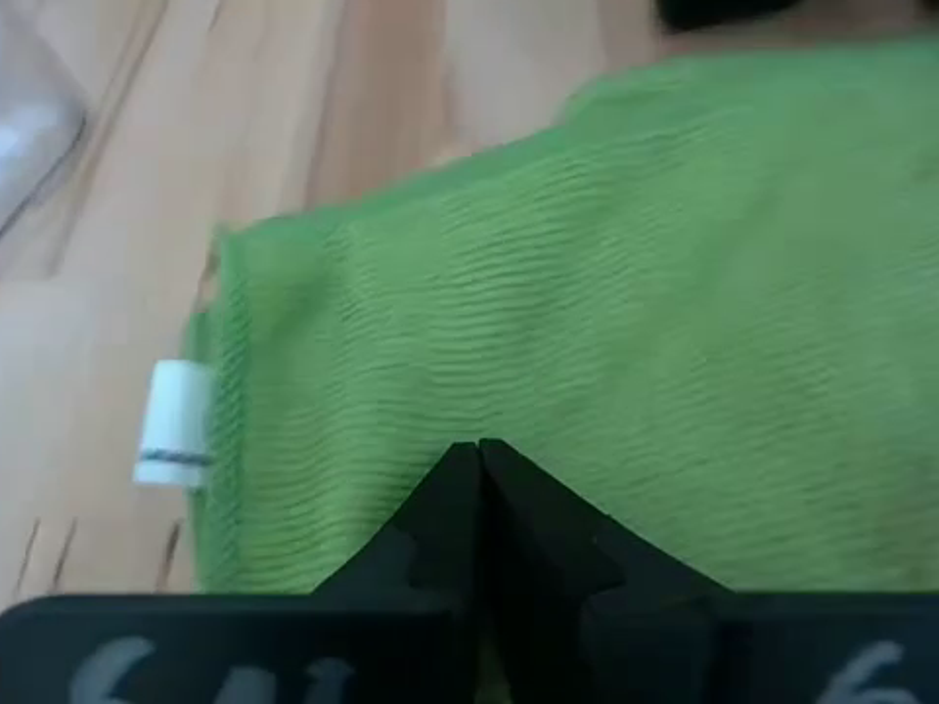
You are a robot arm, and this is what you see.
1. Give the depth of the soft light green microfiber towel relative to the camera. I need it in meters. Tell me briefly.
Looks like 0.118 m.
